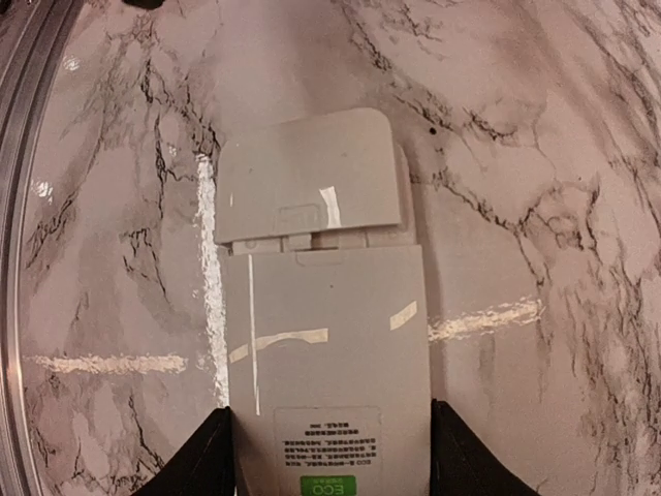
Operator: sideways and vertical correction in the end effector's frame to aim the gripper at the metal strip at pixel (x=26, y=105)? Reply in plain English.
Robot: In the tool frame, pointing the fingers straight at the metal strip at pixel (x=26, y=105) calls for a shift of 0.181 m left and 0.096 m up.
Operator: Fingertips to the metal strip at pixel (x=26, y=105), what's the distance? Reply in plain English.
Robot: The gap between the jaw tips and the metal strip at pixel (x=26, y=105) is about 0.233 m.
